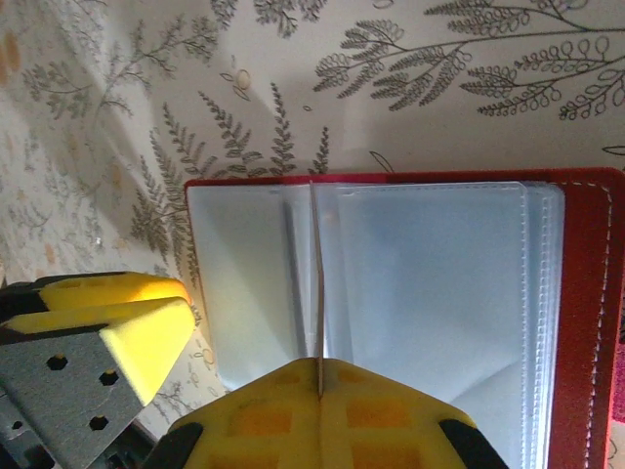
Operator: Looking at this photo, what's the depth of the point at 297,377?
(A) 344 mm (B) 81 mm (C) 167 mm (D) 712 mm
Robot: (B)
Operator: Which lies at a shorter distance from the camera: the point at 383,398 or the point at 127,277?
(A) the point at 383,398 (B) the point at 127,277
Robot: (A)
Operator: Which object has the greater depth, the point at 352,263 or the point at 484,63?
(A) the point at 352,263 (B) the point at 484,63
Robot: (A)
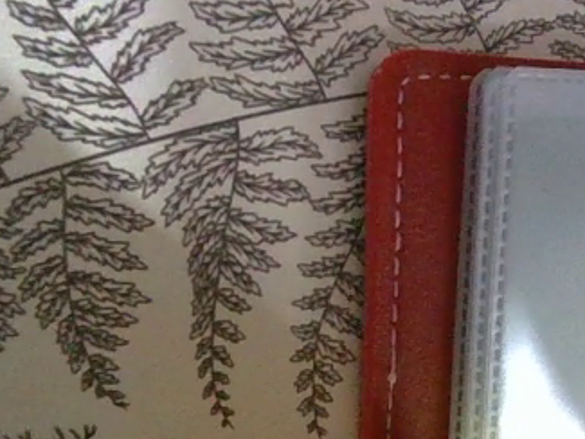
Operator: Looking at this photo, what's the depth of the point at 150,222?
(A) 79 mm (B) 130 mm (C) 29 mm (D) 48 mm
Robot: (A)
